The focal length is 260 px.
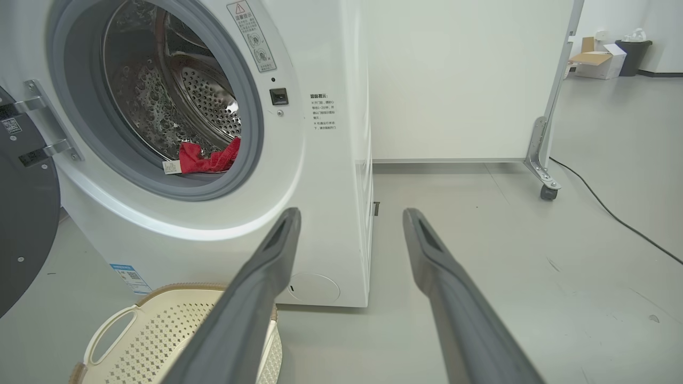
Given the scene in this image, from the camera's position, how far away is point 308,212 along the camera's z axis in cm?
39.8

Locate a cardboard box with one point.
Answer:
(595, 64)

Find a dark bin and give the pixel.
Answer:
(632, 55)

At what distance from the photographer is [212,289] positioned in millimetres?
473

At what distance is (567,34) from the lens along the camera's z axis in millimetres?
673
